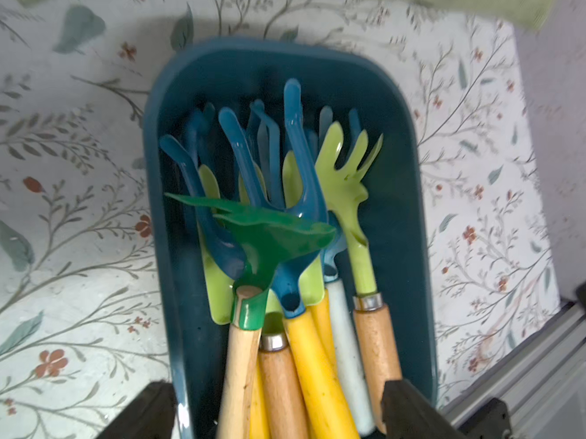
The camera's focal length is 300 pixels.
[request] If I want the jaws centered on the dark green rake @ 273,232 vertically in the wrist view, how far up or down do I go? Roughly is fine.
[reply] up: 2 cm
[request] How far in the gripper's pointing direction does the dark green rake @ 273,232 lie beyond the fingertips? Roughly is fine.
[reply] 7 cm
